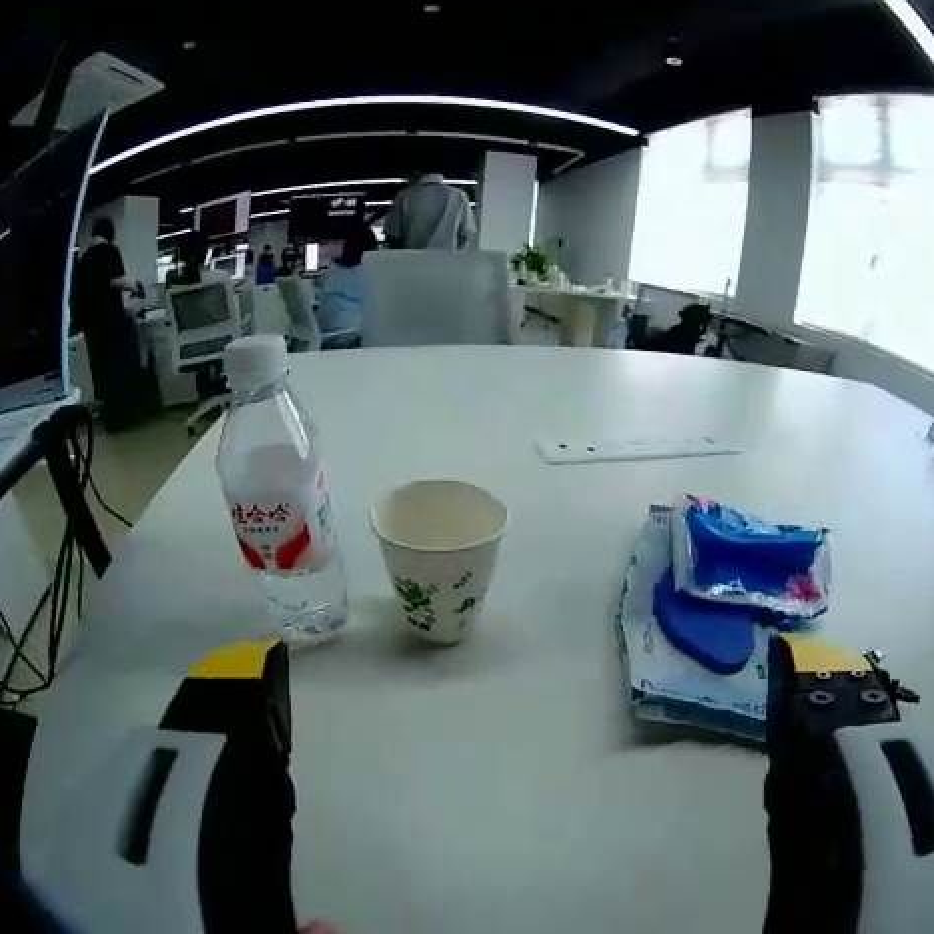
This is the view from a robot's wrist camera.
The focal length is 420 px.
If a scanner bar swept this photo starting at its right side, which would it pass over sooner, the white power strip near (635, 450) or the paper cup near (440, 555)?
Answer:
the white power strip
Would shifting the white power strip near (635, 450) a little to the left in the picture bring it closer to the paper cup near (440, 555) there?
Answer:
yes
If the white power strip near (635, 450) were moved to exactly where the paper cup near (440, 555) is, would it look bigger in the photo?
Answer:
yes
